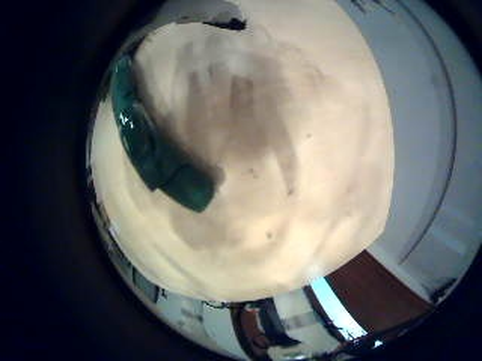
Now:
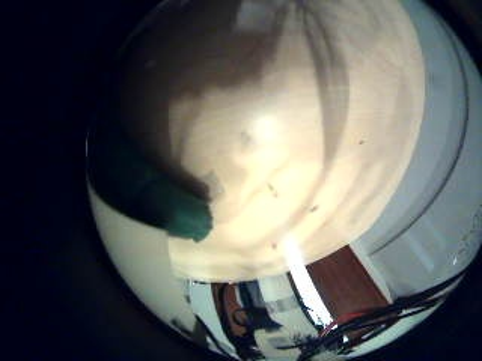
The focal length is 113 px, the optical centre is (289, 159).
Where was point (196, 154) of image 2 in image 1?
[212, 155]
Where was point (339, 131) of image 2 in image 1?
[279, 135]
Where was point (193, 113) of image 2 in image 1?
[211, 138]
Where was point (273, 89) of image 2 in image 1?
[240, 124]
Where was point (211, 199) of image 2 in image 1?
[218, 180]
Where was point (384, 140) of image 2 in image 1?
[327, 134]
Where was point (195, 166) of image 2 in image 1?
[211, 161]
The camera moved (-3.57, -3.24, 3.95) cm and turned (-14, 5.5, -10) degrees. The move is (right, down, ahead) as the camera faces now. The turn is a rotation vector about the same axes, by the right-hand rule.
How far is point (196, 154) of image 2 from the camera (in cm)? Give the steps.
In image 1: (212, 155)
Lens distortion: too large to triangulate
Estimated depth ≈ 3.3 cm
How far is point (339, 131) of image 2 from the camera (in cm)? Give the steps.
In image 1: (279, 135)
Lens distortion: small
Corrected for the turn = (279, 135) rotated by (14, -5.5, 10) degrees = (274, 101)
Disparity in x = 274 - 339 = -65 px
Pixels from centre = 274 - 289 = -15 px
Depth = (focal length × move right - pixels from centre × move ahead) / disparity = (113 × (-3.57) - (-15) × 3.95) / (-65) = (-403.41 - (-59.25)) / (-65) = -344.16 / (-65) = 5.3 cm
